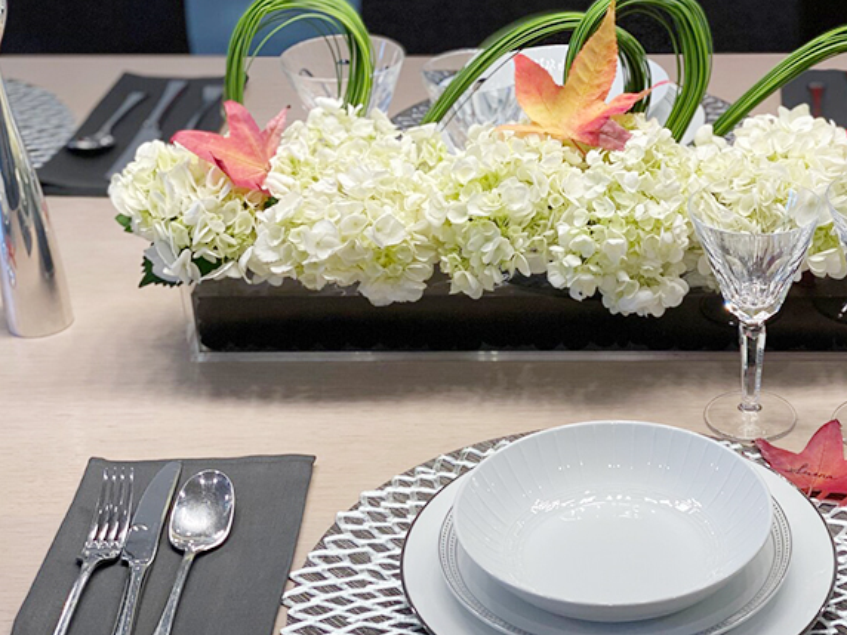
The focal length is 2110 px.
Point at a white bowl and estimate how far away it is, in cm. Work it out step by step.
Location: (612, 520)
Edge pixels: (455, 520), (772, 514)
Span in the image = √((772 - 455)² + (520 - 514)²) = 317 px
True span ≈ 20.4 cm
Depth = focal length × true span / span in the image = 2110 × 20.4 / 317 = 135.8 cm
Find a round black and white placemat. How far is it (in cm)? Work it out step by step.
Location: (421, 113)
Edge pixels: (391, 119), (729, 104)
Span in the image = √((729 - 391)² + (119 - 104)²) = 338 px
True span ≈ 32.6 cm
Depth = focal length × true span / span in the image = 2110 × 32.6 / 338 = 203.5 cm
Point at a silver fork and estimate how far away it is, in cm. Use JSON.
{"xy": [88, 563], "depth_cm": 137.6}
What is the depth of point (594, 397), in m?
1.590
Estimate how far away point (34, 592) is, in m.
1.361
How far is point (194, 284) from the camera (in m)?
1.612
